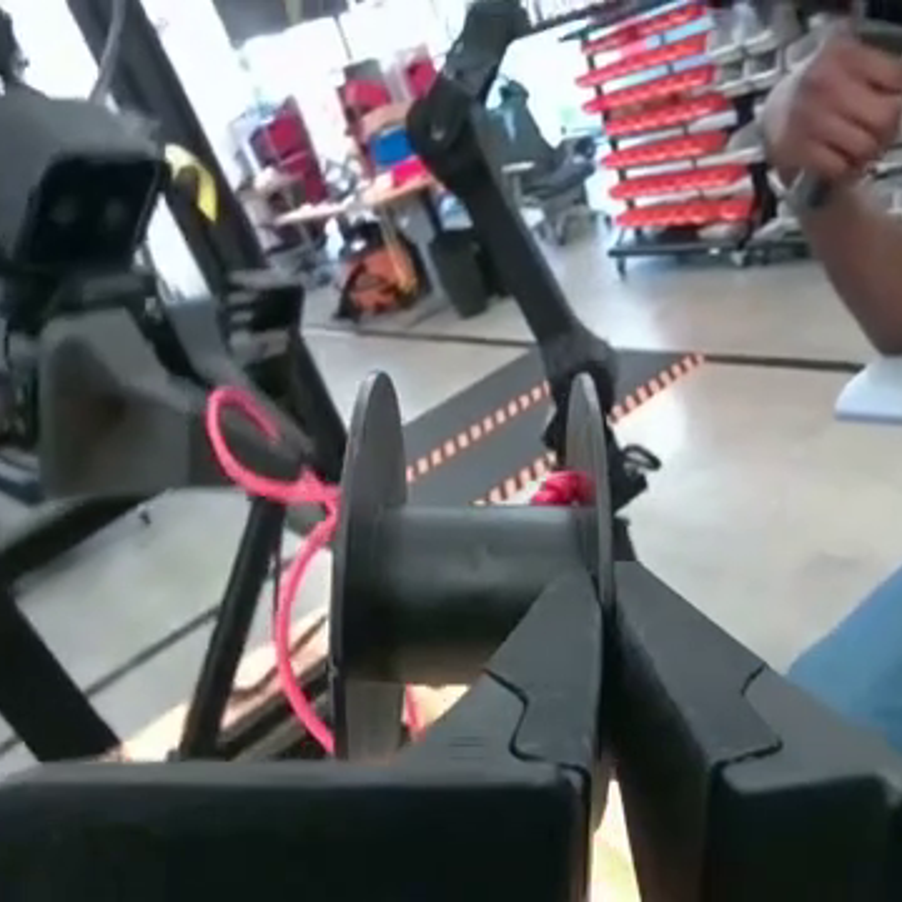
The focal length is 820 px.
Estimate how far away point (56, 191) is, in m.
0.241
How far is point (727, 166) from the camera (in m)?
3.693
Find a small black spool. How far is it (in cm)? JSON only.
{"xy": [444, 572], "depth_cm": 11.3}
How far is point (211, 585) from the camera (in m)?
2.711
